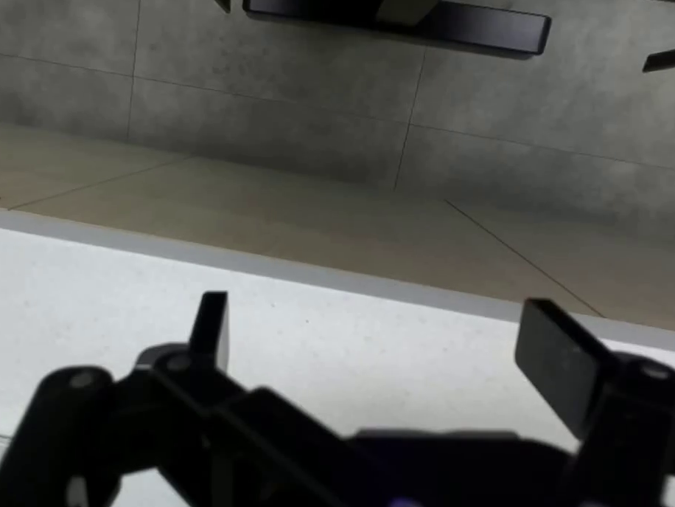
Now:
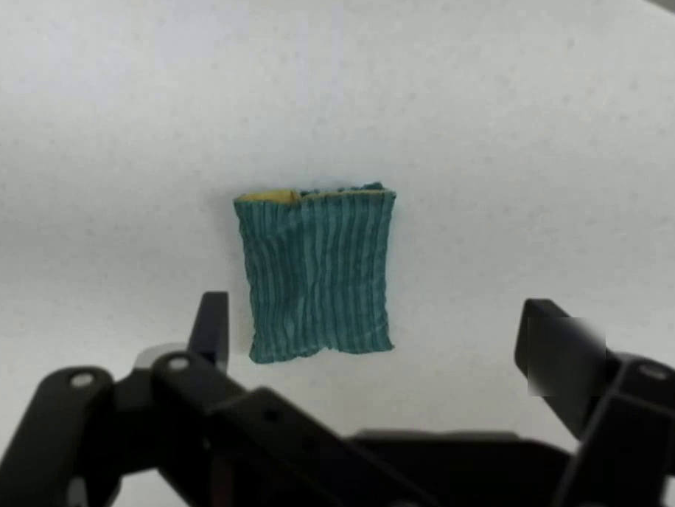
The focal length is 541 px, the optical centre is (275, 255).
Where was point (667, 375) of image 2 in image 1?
on the gripper
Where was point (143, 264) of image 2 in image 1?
out of view
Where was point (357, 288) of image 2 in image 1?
out of view
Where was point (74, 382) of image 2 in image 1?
on the gripper
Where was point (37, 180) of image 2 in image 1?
out of view
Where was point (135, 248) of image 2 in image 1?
out of view
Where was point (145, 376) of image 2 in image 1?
on the gripper
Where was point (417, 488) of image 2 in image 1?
on the gripper
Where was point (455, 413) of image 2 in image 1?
out of view
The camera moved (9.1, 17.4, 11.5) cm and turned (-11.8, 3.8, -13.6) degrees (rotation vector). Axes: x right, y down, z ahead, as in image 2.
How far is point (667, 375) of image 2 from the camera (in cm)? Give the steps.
Match in image 1: it moves with the camera, so can't triangulate
Depth by eye ≈ 11.5 cm
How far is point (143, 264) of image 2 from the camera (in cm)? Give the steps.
Match in image 1: out of view, so can't triangulate
Depth by eye ≈ 32.0 cm
